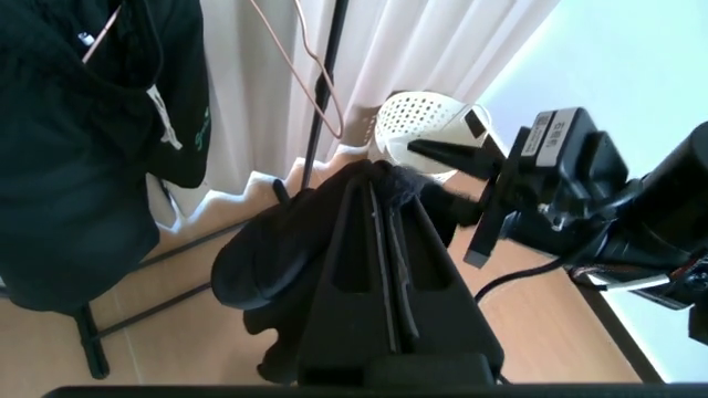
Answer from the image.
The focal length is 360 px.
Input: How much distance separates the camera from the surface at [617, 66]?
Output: About 117.4 cm from the camera.
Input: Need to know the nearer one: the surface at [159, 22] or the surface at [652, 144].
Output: The surface at [159, 22] is closer to the camera.
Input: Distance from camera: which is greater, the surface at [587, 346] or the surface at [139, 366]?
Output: The surface at [587, 346] is farther.
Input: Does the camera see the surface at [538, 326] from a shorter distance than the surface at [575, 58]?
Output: No
